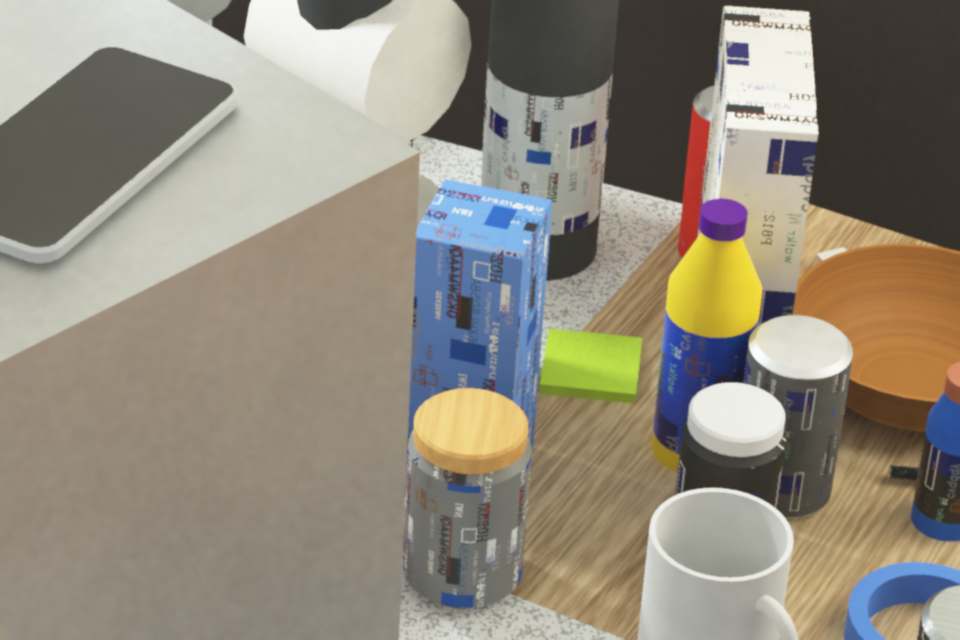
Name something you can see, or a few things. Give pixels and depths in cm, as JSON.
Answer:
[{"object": "box", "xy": [479, 296], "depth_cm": 177.5}, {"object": "jar", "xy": [466, 498], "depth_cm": 172.7}]

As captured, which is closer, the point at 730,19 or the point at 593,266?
the point at 730,19

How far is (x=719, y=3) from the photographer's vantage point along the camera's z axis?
2.425 meters

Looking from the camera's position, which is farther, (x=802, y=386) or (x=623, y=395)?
(x=623, y=395)

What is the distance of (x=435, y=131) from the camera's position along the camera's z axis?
2.612 m

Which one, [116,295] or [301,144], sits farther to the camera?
[301,144]

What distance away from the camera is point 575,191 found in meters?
2.040

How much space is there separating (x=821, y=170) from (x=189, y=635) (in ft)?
4.113

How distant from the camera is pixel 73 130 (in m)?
1.278

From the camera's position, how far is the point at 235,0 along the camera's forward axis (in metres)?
2.620

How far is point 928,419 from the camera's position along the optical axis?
6.008 feet

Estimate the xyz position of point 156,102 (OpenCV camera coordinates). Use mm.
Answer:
(-146, -98, 1300)

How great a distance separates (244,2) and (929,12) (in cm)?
64.0

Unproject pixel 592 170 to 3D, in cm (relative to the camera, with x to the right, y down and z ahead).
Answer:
(8.0, -10.6, 204.1)

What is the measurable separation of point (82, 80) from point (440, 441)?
476 millimetres

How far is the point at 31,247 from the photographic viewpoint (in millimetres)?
1203

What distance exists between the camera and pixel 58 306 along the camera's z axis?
118.3cm

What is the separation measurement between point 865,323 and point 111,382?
0.925 m
